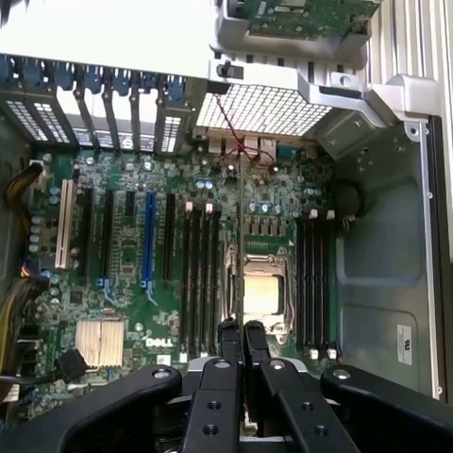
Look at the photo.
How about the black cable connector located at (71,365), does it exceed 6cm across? Nope.
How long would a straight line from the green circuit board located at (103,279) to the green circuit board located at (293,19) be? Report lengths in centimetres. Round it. Best guess: 35cm.
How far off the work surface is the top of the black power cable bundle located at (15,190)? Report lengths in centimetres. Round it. Its top is 7cm up.
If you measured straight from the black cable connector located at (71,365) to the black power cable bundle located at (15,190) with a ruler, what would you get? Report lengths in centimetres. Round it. It comes to 15cm.
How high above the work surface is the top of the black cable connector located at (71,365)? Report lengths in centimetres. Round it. Its top is 5cm up.
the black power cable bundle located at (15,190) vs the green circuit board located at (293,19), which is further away The green circuit board, by depth.
